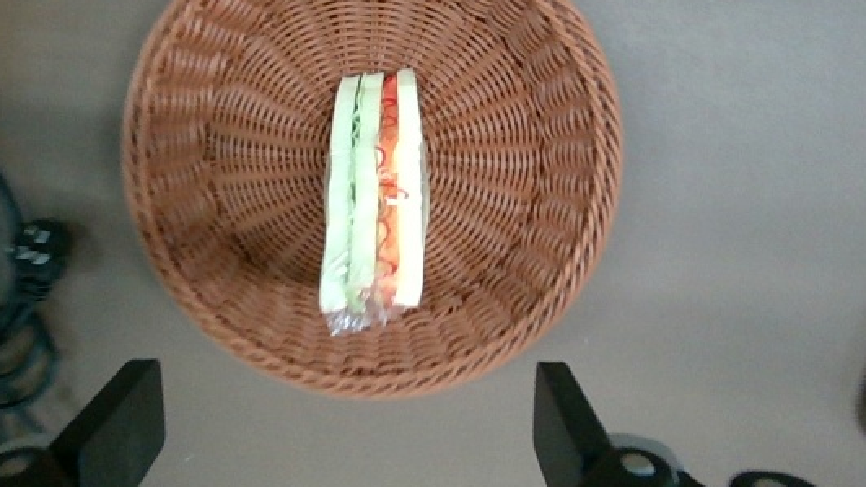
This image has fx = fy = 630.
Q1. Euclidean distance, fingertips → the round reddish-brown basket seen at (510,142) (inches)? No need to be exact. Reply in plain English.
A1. From the fingertips, the distance to the round reddish-brown basket seen at (510,142) comes to 10 inches.

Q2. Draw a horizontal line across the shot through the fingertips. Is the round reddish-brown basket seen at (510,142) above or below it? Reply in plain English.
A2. In the shot, the round reddish-brown basket seen at (510,142) is above the fingertips.

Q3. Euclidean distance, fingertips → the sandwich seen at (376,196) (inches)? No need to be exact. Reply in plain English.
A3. From the fingertips, the distance to the sandwich seen at (376,196) comes to 7 inches.

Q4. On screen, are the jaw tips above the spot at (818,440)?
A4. Yes.

